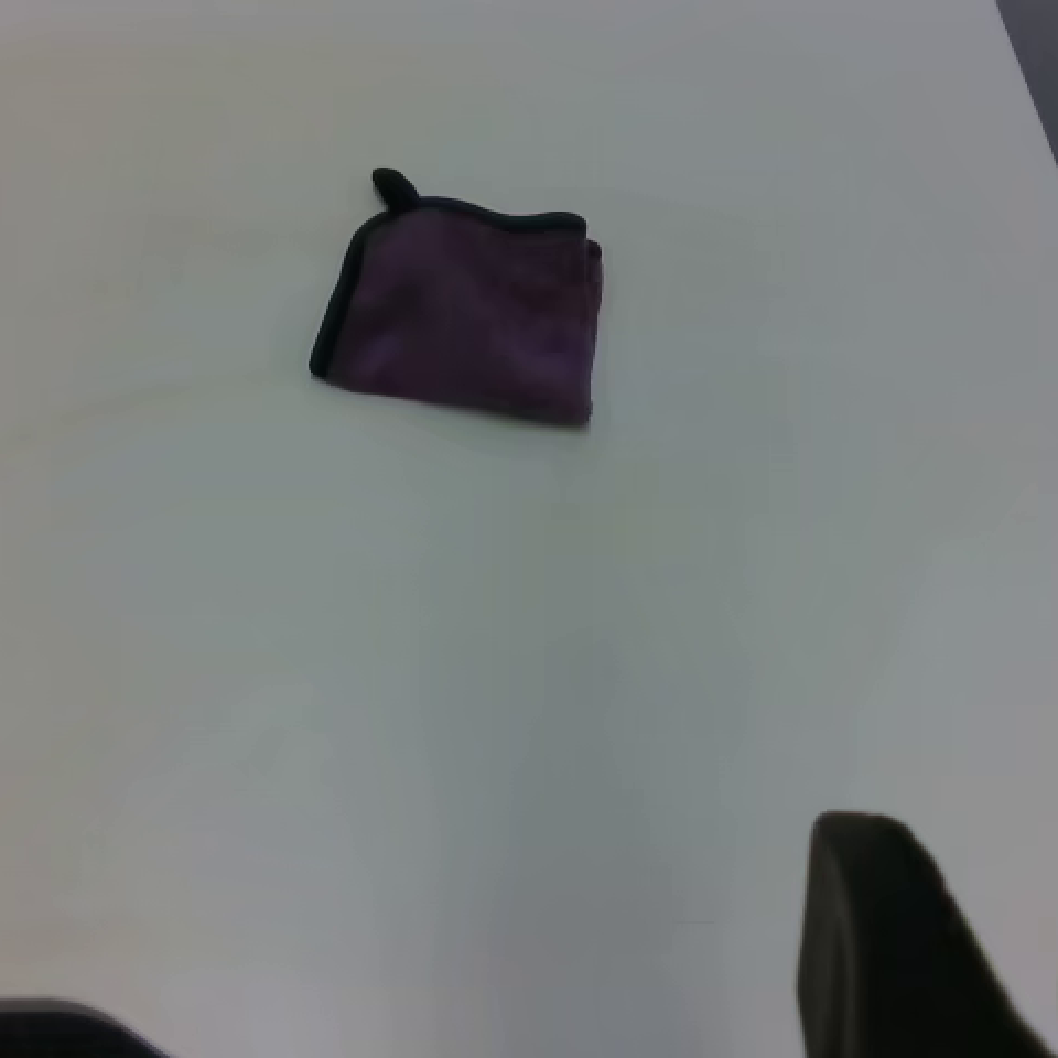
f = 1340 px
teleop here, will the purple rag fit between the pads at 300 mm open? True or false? True.
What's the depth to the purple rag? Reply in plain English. Estimated at 593 mm.
